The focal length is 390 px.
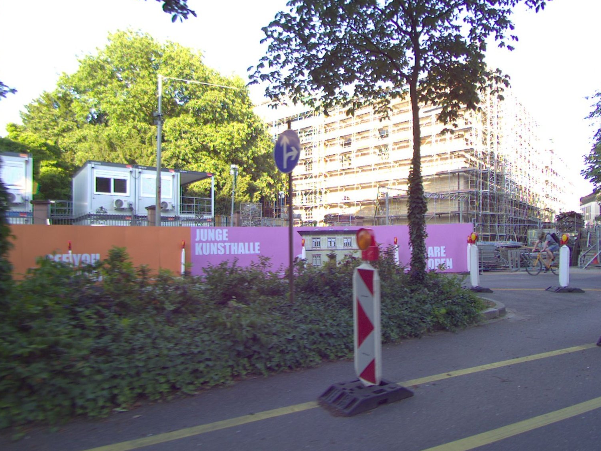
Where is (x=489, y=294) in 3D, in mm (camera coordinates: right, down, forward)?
(4573, 1614, 9570)

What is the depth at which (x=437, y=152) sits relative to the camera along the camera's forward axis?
41700mm

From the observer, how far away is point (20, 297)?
3.97 metres

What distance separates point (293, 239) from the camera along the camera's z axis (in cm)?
1573

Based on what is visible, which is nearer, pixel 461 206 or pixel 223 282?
pixel 223 282

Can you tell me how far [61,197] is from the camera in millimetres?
29878

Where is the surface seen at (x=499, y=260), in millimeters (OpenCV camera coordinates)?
(9426, 1597, 18706)

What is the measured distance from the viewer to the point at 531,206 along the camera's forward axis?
60778 millimetres

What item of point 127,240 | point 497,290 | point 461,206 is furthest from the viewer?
point 461,206

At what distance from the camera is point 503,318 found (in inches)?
277

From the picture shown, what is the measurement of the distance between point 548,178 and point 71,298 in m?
68.6

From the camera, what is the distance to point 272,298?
5773mm

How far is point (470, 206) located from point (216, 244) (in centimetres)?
3563

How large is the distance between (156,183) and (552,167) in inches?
3072

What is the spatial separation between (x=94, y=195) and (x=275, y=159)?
19.0 m

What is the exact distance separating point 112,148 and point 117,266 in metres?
31.4

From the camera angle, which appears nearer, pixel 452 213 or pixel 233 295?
pixel 233 295

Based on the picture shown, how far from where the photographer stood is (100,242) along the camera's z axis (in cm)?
1296

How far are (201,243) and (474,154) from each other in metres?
35.8

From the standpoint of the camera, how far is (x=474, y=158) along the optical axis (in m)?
44.7

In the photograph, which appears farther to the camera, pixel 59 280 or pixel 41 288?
pixel 59 280

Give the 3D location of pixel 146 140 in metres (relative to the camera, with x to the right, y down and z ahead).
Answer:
(-12.56, -6.68, 31.93)

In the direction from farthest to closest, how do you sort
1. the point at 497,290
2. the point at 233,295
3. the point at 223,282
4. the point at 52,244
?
the point at 52,244 > the point at 497,290 > the point at 233,295 > the point at 223,282
